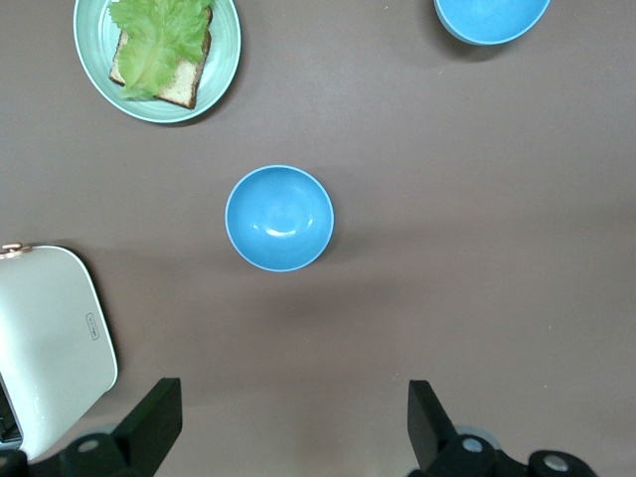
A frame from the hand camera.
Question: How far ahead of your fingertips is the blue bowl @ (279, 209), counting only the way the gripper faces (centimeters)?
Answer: roughly 36 centimeters

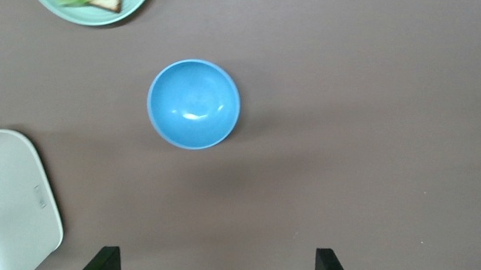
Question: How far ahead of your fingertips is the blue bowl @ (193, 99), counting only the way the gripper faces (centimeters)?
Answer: roughly 37 centimeters

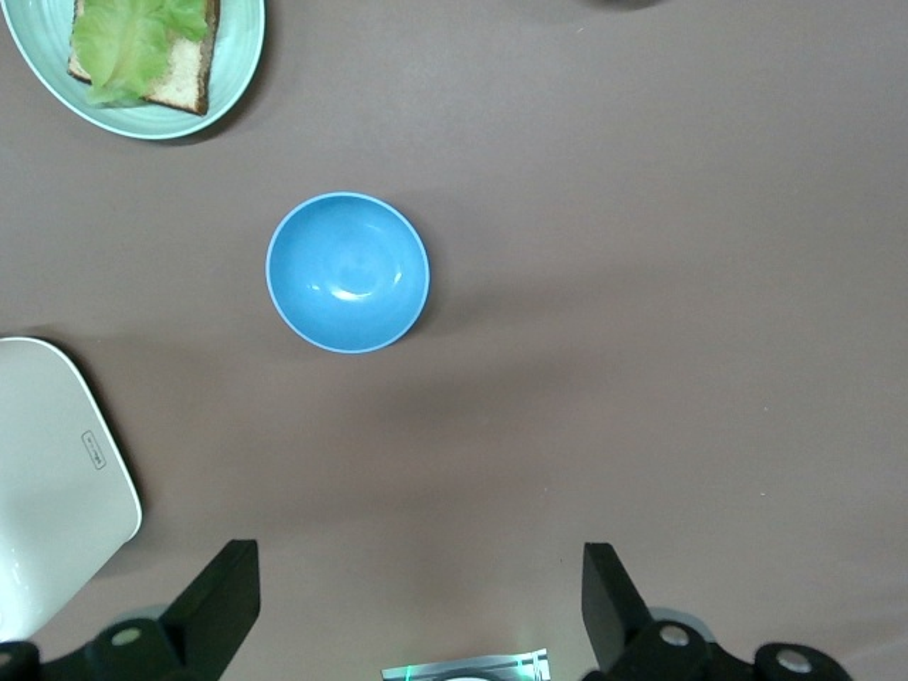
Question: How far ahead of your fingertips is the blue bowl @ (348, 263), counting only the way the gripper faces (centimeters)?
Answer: roughly 33 centimeters

